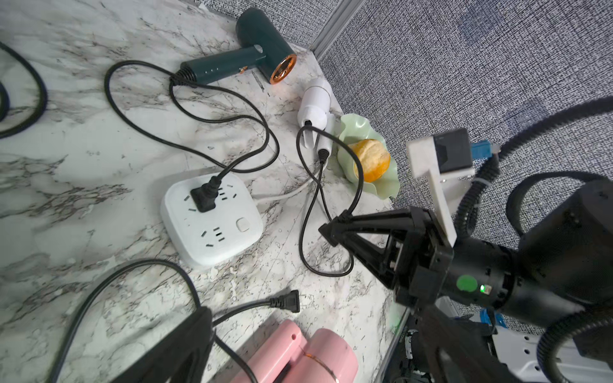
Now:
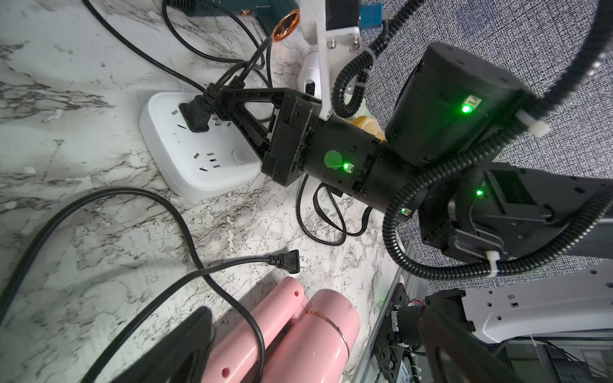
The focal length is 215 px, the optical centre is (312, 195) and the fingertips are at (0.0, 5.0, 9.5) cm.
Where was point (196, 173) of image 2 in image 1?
[204, 250]
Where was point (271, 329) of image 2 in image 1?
[268, 375]
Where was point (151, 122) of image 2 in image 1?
[167, 211]
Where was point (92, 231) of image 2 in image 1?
[117, 302]
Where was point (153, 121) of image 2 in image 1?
[168, 211]
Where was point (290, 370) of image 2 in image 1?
out of view
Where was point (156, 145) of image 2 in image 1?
[170, 228]
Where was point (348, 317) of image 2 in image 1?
[343, 360]
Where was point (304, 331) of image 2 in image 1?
[300, 375]
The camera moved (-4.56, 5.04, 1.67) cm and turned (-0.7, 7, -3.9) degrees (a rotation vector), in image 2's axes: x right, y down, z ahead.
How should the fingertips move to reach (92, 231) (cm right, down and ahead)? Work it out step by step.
In image 1: (117, 302)
Lens distortion: small, but non-square pixels can throw off triangulation
Depth by eye ~ 15.1 cm
Right of the camera ~ -15.6 cm
Down from the camera ~ 2.4 cm
From the fingertips = (right, down, depth) - fingertips = (-15.6, 2.4, 15.1) - (0.0, 5.0, 9.5) = (-15.6, -2.6, 5.6) cm
Between the fingers? no
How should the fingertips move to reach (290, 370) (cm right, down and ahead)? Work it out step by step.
In image 1: out of view, so can't triangulate
Depth by eye ~ 17.8 cm
Right of the camera ~ -1.9 cm
Down from the camera ~ 13.7 cm
From the fingertips = (right, down, depth) - fingertips = (-1.9, 13.7, 17.8) - (0.0, 5.0, 9.5) = (-1.9, 8.7, 8.3) cm
Between the fingers? no
